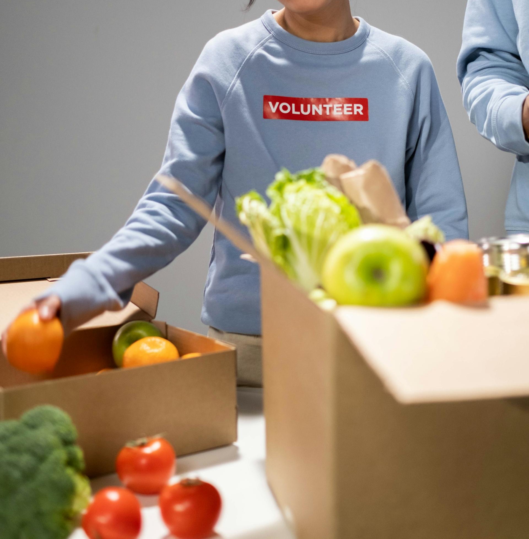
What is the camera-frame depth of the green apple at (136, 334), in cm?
102.1
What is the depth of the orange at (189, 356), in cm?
88.5
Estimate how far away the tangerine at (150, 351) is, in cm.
89.7
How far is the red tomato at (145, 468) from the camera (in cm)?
74.7
